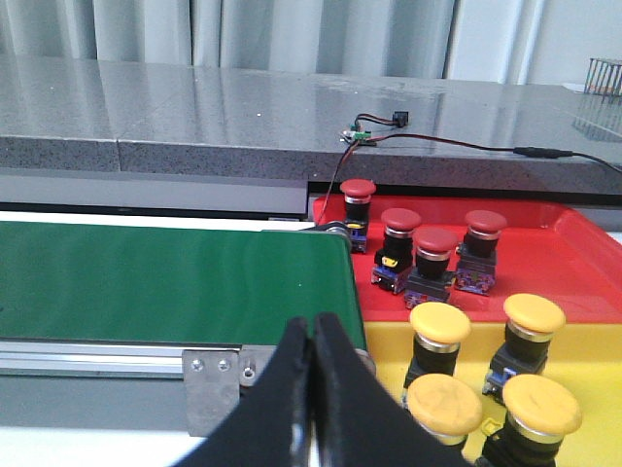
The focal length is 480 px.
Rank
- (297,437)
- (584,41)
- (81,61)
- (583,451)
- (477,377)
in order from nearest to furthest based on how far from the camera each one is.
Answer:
(297,437), (583,451), (477,377), (81,61), (584,41)

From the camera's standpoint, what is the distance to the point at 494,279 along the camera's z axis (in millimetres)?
458

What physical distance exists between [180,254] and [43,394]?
13.0cm

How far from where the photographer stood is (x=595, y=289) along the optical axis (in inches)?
19.26

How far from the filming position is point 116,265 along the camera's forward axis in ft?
1.171

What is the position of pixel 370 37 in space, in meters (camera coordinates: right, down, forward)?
(0.140, -0.411, 1.072)

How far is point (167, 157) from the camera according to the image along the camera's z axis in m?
0.555

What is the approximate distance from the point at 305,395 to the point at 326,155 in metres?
0.492

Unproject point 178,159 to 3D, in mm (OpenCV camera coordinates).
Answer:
(-150, -73, 557)

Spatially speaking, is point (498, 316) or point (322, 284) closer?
point (322, 284)

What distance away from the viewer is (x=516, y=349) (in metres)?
0.326

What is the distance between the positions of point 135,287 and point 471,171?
1.339ft

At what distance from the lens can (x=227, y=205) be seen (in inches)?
23.78

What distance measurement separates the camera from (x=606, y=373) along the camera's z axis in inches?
14.95

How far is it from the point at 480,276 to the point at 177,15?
0.853 metres

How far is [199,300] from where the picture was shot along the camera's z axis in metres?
0.324

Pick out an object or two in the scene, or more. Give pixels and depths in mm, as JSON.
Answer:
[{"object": "yellow tray", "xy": [481, 341], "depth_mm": 379}, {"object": "red tray", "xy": [564, 264], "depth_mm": 533}]

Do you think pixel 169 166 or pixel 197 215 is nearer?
pixel 169 166
